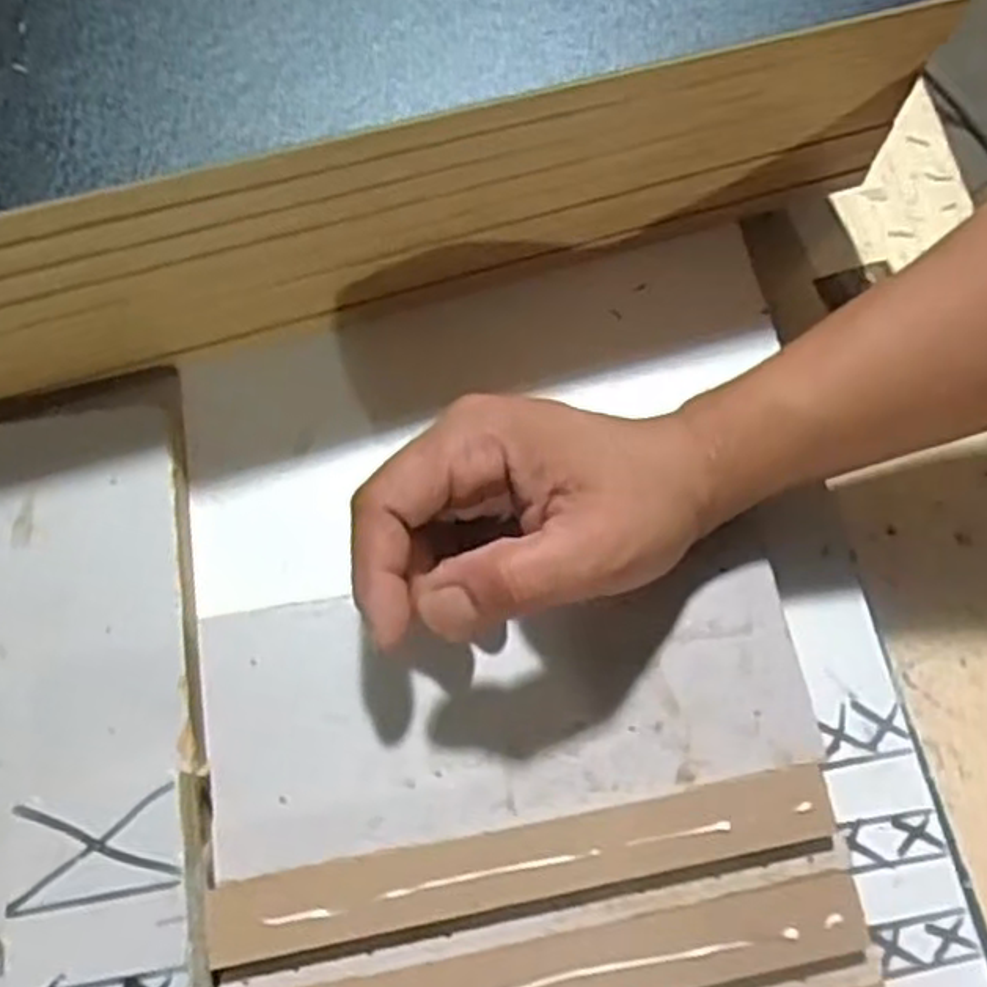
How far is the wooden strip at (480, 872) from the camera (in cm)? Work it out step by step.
Edge pixels: (207, 935), (830, 805)
True span ≈ 18.6 cm
Span in the image = √((830 − 207)² + (935 − 805)²) = 636 px
Focal length ≈ 980 px
Distance from the camera = focal length × true span / span in the image = 980 × 18.6 / 636 = 28.7 cm
